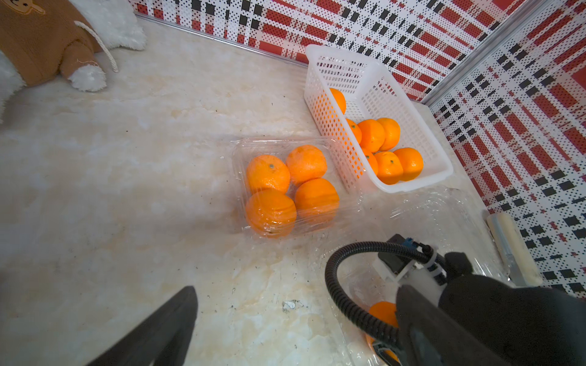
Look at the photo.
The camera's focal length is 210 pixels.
1. How far apart are the jaw tips and the container @ (253, 146)?
0.331 m
2. how far left or right do the fingers have to go to be in line with the small round bright-orange fruit @ (316, 195)
right by 0.033 m
3. Project the fingertip-to-orange @ (306, 163) vector onto the approach axis: how long is it?
0.257 m
4. What's the left-right separation from the fingertips to the orange @ (306, 163)?
right by 0.017 m
5. how much further forward from the gripper tips to the small round bright-orange fruit @ (316, 195)
0.226 m
